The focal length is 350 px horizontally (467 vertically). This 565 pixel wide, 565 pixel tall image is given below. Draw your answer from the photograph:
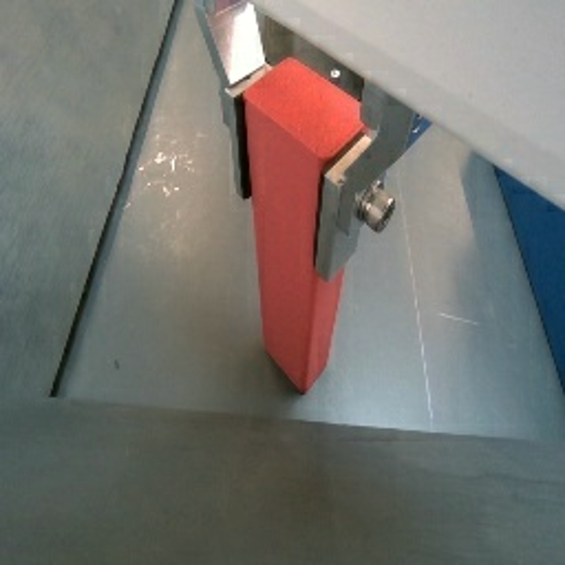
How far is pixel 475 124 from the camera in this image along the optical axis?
65 millimetres

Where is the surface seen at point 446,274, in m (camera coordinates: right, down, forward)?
(0.135, -0.004, 0.270)

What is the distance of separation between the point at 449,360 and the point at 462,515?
0.340ft

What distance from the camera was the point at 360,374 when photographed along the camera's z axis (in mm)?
238

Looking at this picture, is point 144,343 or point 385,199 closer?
point 385,199

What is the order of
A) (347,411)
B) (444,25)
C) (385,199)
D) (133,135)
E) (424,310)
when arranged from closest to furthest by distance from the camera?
(444,25), (385,199), (347,411), (424,310), (133,135)

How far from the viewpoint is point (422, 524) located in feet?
0.48

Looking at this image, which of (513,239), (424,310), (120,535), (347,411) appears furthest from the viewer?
(513,239)

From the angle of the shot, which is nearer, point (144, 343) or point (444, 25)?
point (444, 25)

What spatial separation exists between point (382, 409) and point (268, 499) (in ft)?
0.34

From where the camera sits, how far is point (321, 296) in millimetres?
166

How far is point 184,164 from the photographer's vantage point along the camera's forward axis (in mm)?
320

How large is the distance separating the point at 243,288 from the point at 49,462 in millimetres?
146

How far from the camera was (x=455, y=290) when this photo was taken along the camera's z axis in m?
0.27

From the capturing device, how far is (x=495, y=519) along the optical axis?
0.15m

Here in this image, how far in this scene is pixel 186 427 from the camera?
20.3cm

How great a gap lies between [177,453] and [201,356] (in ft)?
0.23

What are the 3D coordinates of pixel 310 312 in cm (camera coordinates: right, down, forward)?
(1.7, 1.1, 16.8)

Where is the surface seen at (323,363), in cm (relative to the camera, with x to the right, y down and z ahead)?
(3.1, 4.0, 23.0)

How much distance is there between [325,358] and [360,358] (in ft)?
0.10

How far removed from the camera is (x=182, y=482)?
0.16 meters

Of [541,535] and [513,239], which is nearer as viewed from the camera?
[541,535]

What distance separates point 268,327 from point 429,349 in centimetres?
11.8
